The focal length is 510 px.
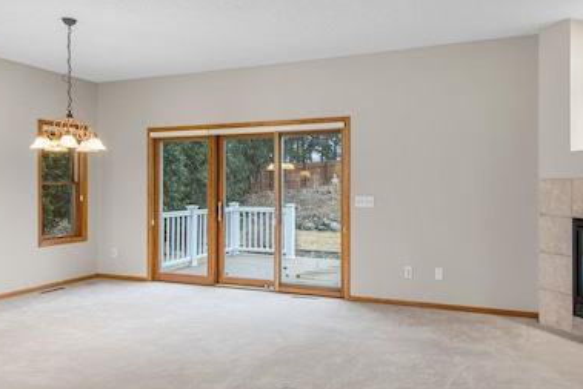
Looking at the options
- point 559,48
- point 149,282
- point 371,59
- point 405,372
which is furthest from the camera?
point 149,282

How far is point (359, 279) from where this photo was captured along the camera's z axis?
5756 mm

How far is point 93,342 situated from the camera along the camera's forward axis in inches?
168

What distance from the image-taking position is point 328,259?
20.1 ft

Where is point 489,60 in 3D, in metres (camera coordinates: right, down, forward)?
(2.01, -1.36, 5.16)

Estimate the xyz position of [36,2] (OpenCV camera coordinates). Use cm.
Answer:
(-202, -152, 409)

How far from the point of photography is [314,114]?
596 cm

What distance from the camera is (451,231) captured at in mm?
5328

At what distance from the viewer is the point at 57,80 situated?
6595 mm

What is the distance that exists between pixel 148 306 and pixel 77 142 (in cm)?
196

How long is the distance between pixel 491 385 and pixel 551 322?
5.67ft

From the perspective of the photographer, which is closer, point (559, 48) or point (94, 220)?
point (559, 48)

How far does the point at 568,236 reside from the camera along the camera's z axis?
4525 millimetres

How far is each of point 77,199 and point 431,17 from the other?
506cm

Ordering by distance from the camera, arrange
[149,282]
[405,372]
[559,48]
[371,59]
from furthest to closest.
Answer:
[149,282], [371,59], [559,48], [405,372]

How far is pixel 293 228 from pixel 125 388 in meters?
3.28

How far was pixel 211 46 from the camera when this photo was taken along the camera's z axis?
5.41 metres

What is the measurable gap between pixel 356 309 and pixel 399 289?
0.58 meters

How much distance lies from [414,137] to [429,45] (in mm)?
976

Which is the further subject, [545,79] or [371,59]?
[371,59]

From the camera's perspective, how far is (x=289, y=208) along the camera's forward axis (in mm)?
6265

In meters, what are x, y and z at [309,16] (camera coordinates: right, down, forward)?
(0.16, -1.55, 4.43)
